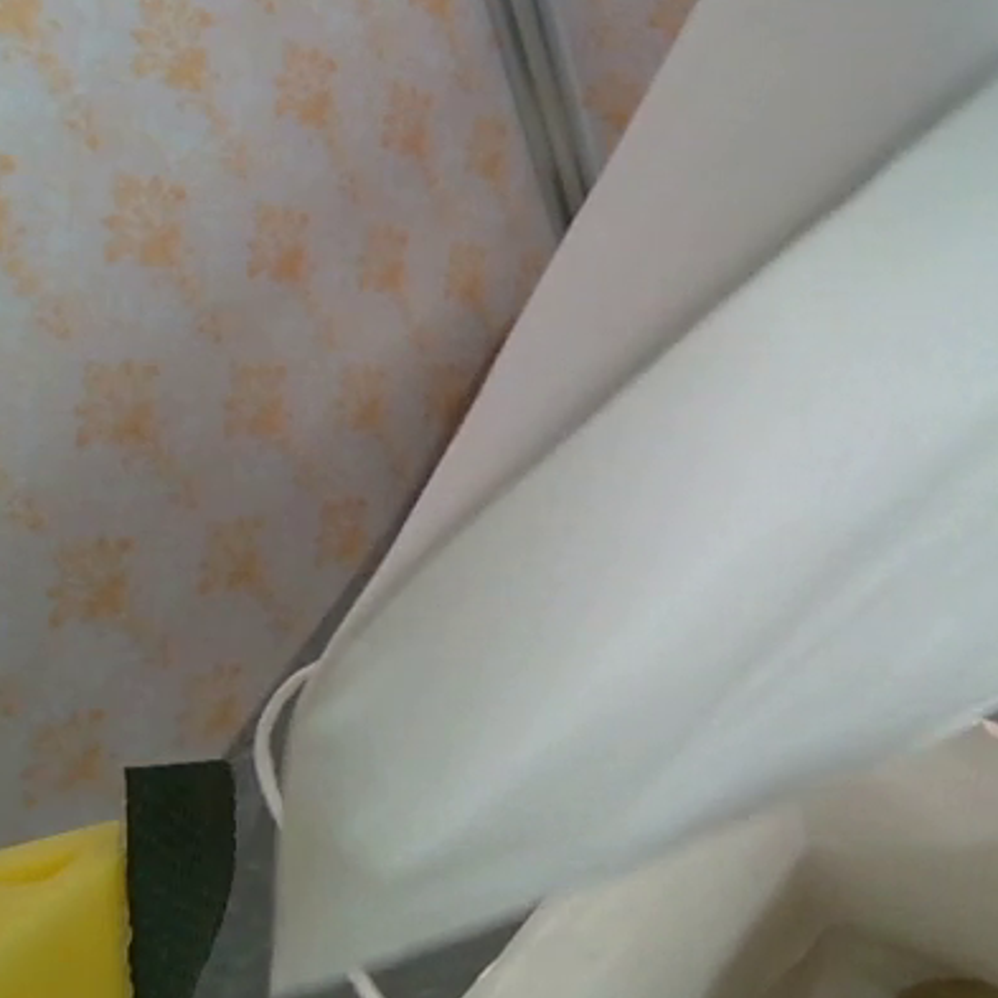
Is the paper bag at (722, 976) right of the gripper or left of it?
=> right
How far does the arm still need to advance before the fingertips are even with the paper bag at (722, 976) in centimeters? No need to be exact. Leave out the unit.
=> 19
